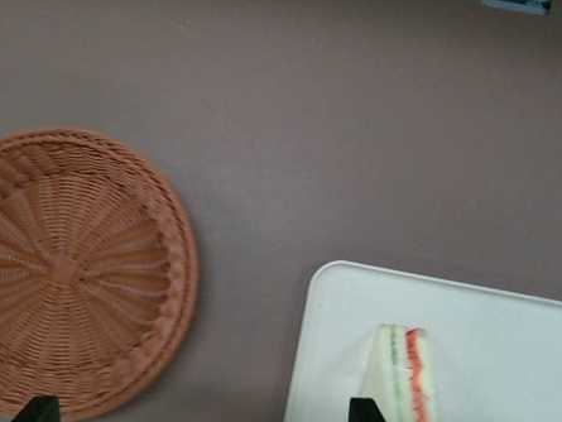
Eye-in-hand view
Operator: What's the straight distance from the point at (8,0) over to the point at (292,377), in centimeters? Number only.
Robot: 53.3
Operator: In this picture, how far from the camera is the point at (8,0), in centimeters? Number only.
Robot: 55.8
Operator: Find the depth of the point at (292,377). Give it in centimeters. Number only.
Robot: 51.3
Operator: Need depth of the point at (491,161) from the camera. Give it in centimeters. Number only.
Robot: 55.7
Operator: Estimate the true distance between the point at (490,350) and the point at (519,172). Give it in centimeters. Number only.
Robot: 19.6
